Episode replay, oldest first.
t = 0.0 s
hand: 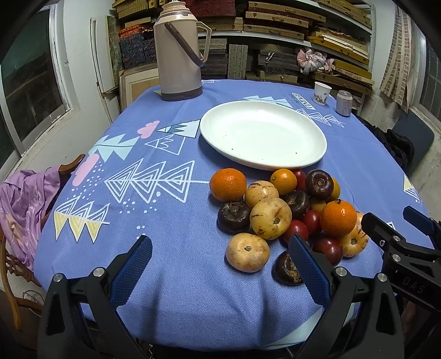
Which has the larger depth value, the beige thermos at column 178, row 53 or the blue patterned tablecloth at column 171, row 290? the beige thermos
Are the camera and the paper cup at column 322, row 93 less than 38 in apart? yes
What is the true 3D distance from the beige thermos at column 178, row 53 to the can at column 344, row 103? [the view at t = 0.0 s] 23.4 in
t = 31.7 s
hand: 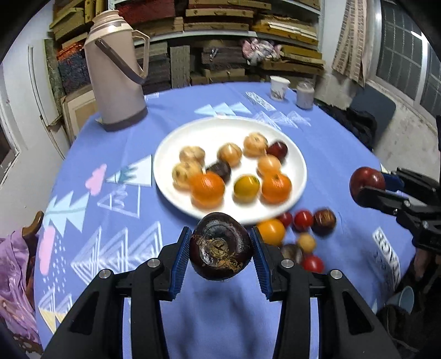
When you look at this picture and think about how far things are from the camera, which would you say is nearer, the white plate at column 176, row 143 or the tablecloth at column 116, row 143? the white plate
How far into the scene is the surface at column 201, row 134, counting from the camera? 13.5 in
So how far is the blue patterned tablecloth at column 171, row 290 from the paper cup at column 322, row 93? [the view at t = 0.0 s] 28.6 in
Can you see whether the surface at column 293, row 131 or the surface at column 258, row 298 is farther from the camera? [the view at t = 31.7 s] the surface at column 293, row 131
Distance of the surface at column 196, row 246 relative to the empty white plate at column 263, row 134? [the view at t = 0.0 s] 10.3 in
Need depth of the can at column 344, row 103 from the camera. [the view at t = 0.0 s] 17.3 in
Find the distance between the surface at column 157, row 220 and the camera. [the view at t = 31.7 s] 9.1 in
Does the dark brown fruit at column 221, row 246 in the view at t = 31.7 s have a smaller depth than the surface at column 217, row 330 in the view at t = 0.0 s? yes
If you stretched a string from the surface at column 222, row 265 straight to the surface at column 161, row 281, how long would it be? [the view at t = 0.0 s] 2.8 in
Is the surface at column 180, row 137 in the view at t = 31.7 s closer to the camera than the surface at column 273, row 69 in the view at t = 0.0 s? yes
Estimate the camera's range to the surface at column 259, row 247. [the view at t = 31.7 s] 3.7 in
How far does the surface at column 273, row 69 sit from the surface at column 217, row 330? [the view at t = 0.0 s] 64.6 in
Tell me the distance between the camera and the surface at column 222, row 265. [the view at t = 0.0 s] 6.8 in
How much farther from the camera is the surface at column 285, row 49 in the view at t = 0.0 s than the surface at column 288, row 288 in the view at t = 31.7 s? 39.3 in
